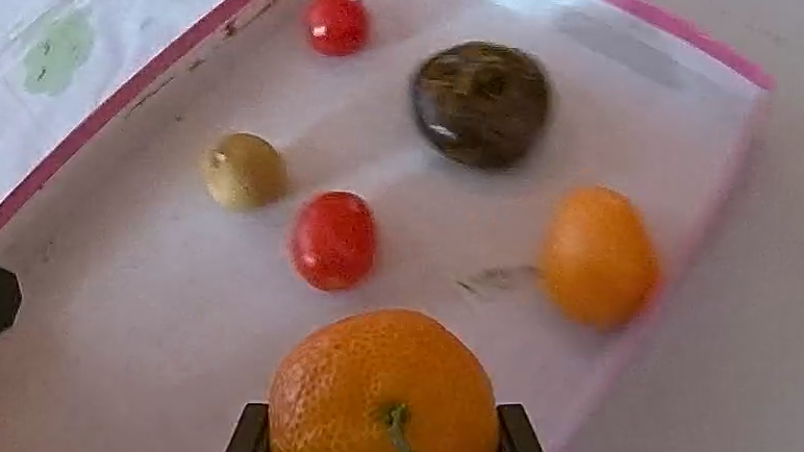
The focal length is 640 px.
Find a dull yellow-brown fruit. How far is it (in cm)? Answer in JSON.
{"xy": [246, 170], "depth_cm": 19.9}
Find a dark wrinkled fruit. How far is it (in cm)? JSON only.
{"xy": [480, 104], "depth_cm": 19.7}
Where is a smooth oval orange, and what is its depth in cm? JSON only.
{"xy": [600, 255], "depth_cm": 16.2}
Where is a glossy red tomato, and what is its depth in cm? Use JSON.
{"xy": [336, 24], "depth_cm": 23.1}
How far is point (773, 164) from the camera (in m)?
0.206
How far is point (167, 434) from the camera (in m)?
0.183
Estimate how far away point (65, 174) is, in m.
0.214
